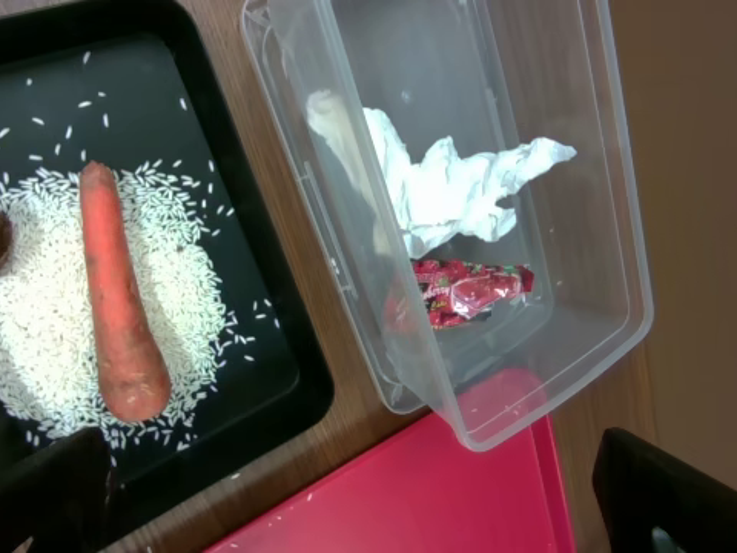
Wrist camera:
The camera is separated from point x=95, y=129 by 277 mm.
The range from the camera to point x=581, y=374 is 347 mm.
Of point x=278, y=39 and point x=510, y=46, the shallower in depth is point x=278, y=39.
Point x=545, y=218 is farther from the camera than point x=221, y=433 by 81 mm.
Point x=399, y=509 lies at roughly 420 mm from the camera.
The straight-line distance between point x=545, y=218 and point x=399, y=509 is 273 mm.
